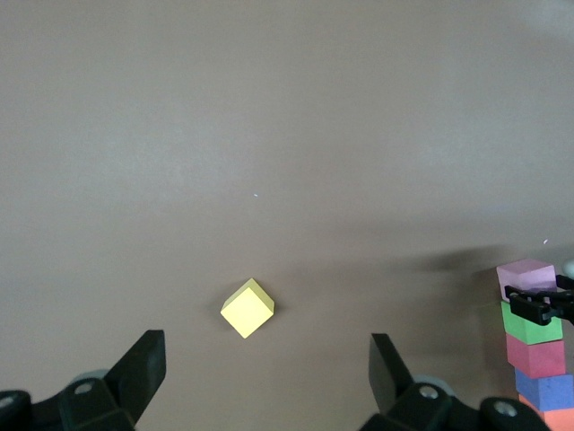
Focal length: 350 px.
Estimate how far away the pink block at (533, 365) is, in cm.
61.0
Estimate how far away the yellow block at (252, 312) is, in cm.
57.2
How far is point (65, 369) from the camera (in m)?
0.623
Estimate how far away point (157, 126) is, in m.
0.588
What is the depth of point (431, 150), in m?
0.602
